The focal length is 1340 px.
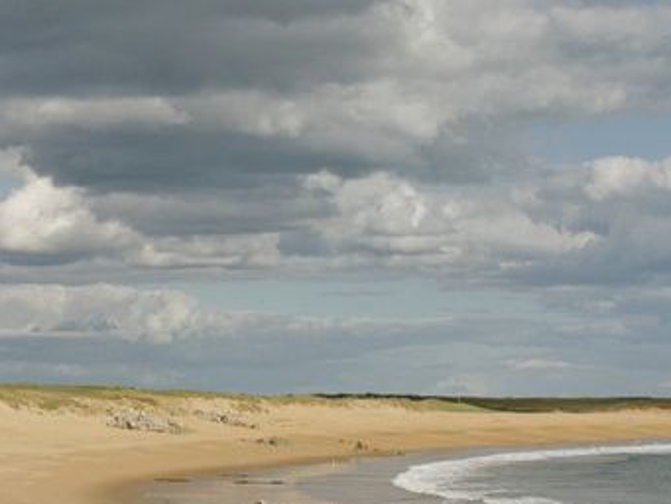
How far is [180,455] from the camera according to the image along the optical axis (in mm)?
79101

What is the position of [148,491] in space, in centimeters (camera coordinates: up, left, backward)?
(-997, 776, -5648)

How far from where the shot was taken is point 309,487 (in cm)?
6032

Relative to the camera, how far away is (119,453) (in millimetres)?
75957

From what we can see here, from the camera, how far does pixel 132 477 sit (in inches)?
2496

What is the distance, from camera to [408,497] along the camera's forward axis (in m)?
55.0

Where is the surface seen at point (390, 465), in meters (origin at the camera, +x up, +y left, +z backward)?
(-12.51, -3.23, -78.41)

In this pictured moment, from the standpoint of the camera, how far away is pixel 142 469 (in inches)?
2687

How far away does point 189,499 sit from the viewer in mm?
53350

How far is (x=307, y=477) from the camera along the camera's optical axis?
6675 centimetres

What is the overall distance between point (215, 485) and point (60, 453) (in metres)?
15.2

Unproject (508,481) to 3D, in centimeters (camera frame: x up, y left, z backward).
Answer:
(-1135, -855, -6581)

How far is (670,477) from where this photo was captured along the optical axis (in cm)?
7164

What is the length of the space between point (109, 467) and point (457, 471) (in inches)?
744
